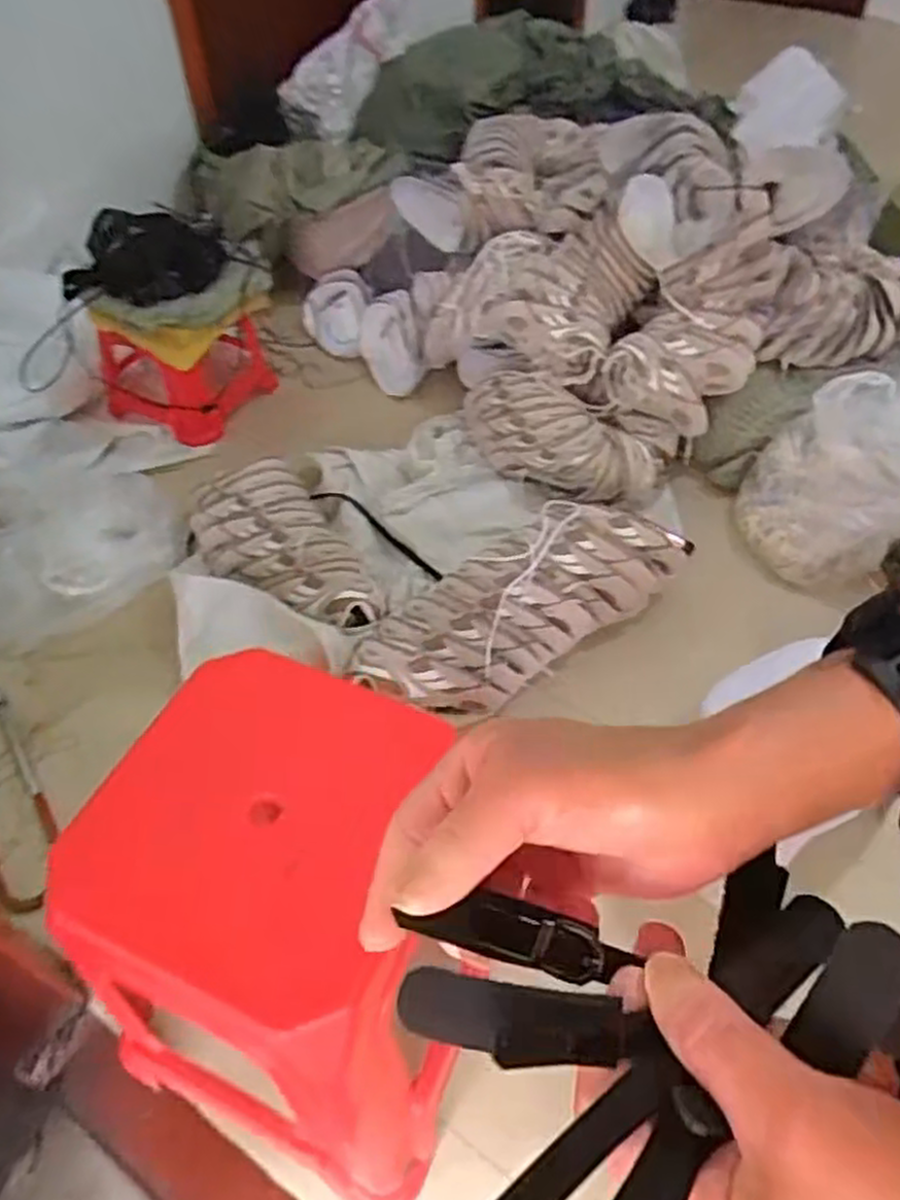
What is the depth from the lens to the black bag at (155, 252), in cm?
160.2
